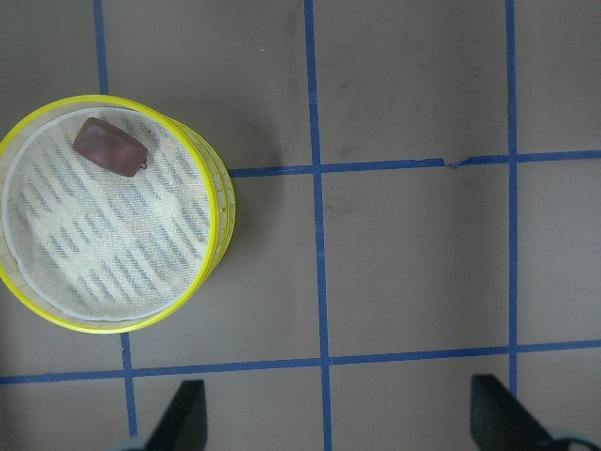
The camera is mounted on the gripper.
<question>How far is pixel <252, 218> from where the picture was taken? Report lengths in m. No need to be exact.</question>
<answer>0.52 meters</answer>
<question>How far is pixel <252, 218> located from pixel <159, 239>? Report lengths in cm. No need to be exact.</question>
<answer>12 centimeters</answer>
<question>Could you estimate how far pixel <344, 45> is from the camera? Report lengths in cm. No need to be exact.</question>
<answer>51 centimeters</answer>
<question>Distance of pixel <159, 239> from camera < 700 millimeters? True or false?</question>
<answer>true</answer>
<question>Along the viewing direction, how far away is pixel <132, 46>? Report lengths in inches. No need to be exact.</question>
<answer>20 inches</answer>
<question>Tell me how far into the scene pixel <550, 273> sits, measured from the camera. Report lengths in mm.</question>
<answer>540 millimeters</answer>
